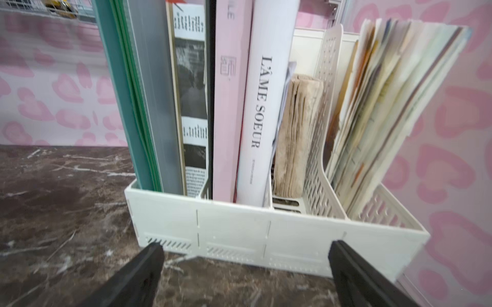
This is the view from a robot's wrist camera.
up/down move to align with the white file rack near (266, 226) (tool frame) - Down 6.2 centimetres
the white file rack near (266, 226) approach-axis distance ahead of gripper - 7.4 centimetres
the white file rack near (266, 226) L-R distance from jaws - Right 2.3 centimetres
